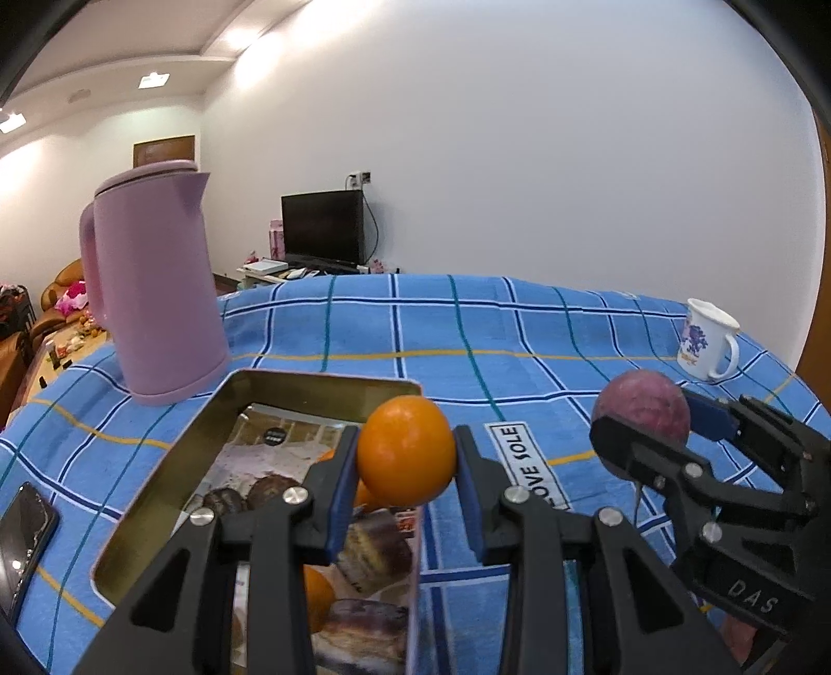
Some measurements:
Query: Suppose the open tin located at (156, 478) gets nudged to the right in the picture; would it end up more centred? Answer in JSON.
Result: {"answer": "yes"}
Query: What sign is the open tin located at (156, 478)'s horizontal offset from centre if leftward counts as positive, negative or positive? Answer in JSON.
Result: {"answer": "positive"}
